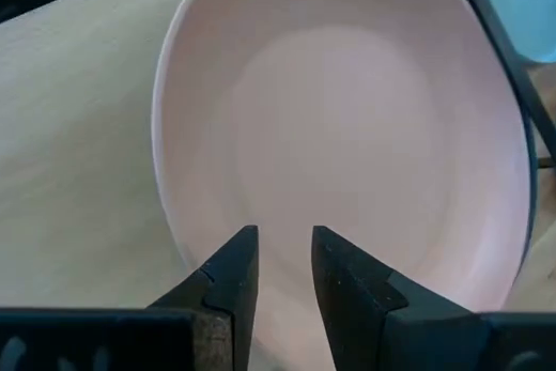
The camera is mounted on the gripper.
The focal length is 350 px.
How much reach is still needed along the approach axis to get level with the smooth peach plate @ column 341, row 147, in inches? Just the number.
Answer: 3.5
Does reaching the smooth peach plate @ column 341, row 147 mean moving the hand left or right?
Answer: right
